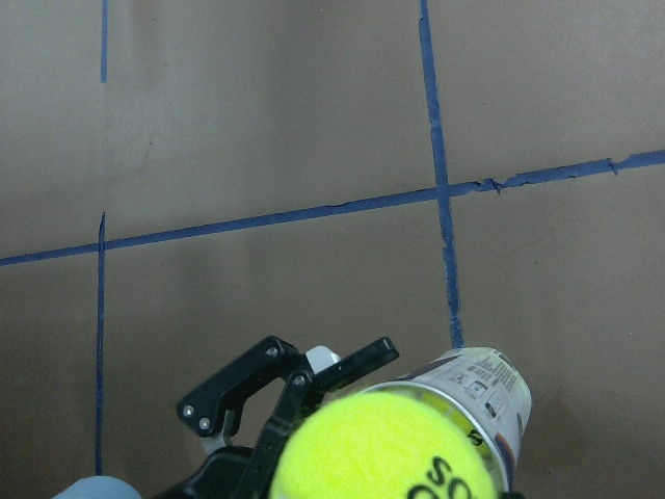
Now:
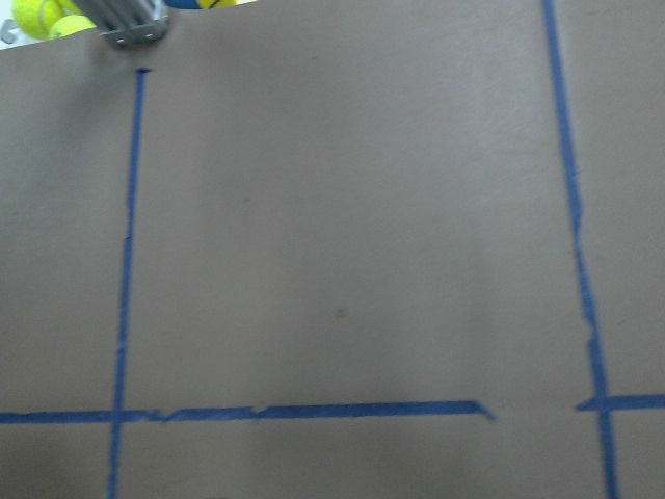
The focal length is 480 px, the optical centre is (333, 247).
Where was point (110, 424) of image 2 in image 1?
[436, 201]
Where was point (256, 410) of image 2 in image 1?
[612, 161]
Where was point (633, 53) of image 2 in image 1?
out of view
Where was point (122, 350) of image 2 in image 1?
[436, 130]
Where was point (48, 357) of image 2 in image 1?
[356, 149]
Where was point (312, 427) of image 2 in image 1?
out of view
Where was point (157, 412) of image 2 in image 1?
[490, 181]
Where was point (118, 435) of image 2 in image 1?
[448, 209]
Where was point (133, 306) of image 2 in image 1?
[443, 84]
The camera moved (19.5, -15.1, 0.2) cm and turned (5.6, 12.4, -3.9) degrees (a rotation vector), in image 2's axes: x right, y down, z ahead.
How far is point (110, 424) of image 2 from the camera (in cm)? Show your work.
In image 1: (436, 201)
Lens distortion: small
With the camera's turn undone = (436, 201) rotated by (-5.6, -12.4, 3.9) degrees = (332, 252)
Shift in x = 332 - 110 = 222 px
Pixels from centre = 332 - 333 = -1 px
Depth = (focal length × move right - pixels from centre × move ahead) / shift = (480 × 19.5 - (-1) × 0.2) / 222 = (9360 - (-0.2)) / 222 = 9360.2 / 222 = 42.2 cm
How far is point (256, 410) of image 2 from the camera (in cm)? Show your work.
In image 1: (612, 161)
Lens distortion: small
With the camera's turn undone = (612, 161) rotated by (-5.6, -12.4, 3.9) degrees = (488, 228)
Shift in x = 488 - 256 = 232 px
Pixels from centre = 488 - 333 = 155 px
Depth = (focal length × move right - pixels from centre × move ahead) / shift = (480 × 19.5 - 155 × 0.2) / 232 = (9360 - 31) / 232 = 9329 / 232 = 40.2 cm
